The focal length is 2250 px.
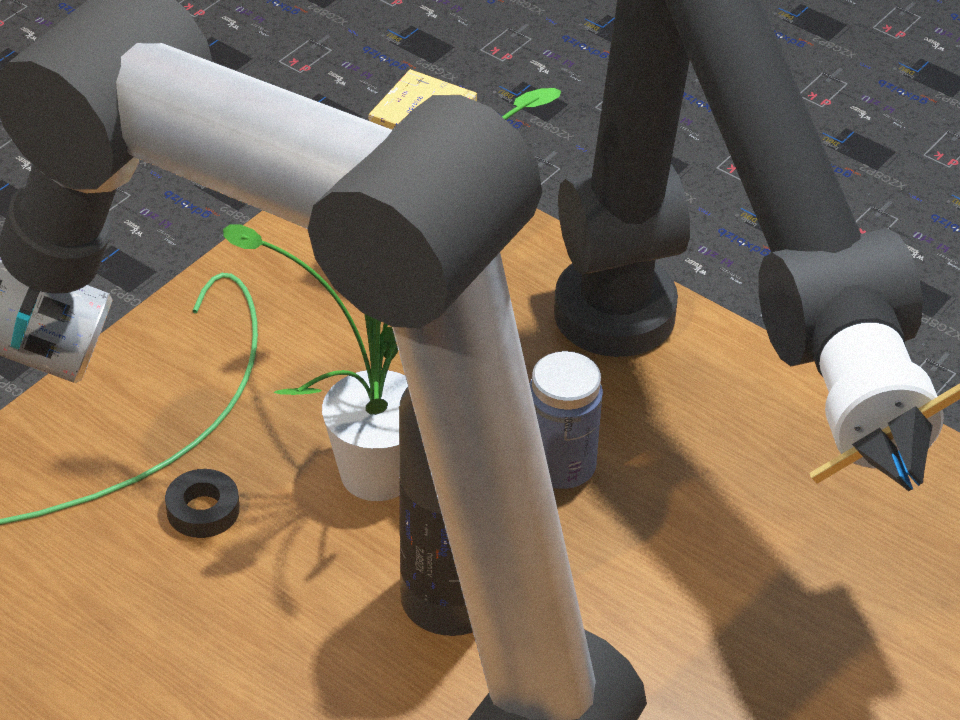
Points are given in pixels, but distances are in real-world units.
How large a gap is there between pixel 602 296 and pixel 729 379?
0.468ft

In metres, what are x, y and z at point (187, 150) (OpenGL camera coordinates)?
(-0.189, 0.135, -1.453)

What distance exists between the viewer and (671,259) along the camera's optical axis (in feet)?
10.397

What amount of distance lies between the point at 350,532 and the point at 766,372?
43.4 centimetres

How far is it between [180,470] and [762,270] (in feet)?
1.913

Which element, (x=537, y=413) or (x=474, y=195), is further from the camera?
(x=537, y=413)

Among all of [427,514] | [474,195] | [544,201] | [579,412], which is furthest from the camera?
[544,201]

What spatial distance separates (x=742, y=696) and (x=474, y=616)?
14.41 inches

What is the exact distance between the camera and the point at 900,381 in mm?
1598

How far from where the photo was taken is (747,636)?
74.89 inches

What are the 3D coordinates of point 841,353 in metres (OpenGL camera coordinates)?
(0.265, 0.005, -1.650)

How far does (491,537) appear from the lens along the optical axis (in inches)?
59.64

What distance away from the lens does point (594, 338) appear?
2.117 m

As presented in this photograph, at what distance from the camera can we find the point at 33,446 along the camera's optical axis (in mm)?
2037

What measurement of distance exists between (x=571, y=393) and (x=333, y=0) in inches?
70.08

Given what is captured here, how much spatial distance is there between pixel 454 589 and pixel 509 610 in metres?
0.299

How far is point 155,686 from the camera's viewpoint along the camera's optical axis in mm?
1853

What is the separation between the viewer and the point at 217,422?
205.6 cm

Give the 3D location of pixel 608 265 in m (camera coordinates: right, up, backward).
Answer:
(0.117, 0.086, -2.059)

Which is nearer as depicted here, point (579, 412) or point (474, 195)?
point (474, 195)

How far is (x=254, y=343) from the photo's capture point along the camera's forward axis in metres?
2.129

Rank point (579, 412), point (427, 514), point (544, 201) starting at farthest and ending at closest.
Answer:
1. point (544, 201)
2. point (579, 412)
3. point (427, 514)

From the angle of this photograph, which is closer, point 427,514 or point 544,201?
point 427,514
